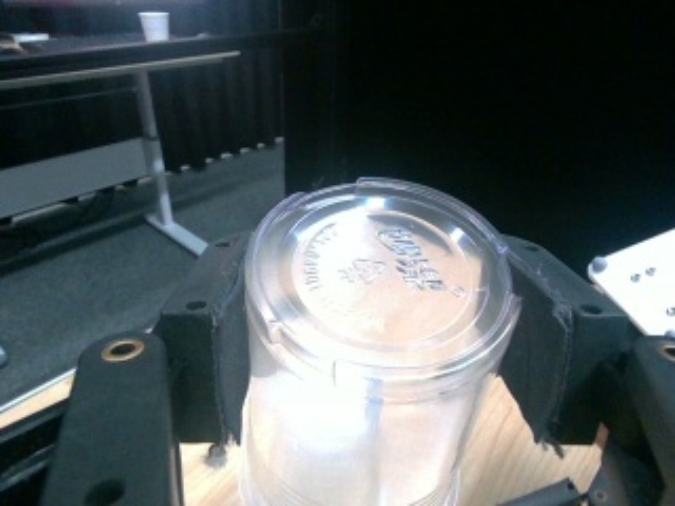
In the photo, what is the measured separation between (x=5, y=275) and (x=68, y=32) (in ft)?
2.92

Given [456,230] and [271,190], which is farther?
[271,190]

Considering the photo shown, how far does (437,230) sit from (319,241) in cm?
2.6

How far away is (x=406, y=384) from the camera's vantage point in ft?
0.25

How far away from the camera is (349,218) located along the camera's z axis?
10.4 cm

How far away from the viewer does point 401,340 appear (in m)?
0.08

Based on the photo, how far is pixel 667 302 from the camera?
0.19 m

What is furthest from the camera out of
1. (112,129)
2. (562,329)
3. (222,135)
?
(222,135)

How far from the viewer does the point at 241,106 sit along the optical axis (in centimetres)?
250.1

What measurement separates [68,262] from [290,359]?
6.084 ft

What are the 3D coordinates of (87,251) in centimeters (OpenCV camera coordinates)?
(-94.9, -0.4, 171.4)

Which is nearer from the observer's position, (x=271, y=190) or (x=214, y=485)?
(x=214, y=485)

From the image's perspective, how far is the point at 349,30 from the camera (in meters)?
1.33

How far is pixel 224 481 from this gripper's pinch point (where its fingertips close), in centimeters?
31.4

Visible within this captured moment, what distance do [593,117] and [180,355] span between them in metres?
1.08

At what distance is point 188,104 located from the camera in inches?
88.45

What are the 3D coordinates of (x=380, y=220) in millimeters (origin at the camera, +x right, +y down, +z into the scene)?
(10, -7, 104)

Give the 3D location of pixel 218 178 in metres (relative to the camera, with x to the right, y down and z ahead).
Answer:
(-0.618, -0.388, 2.364)

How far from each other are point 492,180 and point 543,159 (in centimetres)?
13.5

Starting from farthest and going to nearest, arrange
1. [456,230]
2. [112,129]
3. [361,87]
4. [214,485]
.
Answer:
[112,129], [361,87], [214,485], [456,230]

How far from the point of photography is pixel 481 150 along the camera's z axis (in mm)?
1144

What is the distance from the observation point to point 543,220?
1094 mm

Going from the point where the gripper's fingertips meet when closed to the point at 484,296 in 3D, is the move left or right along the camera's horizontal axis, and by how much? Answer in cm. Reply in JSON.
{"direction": "right", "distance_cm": 2.1}

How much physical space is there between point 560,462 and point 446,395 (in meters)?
0.38

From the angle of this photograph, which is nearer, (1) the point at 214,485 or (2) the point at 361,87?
(1) the point at 214,485

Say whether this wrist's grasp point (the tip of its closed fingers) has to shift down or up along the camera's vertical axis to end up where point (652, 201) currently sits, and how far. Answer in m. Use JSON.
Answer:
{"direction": "up", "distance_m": 0.111}

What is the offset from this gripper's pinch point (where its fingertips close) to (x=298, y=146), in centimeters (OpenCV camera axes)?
(-14.5, -38.0, 149.0)
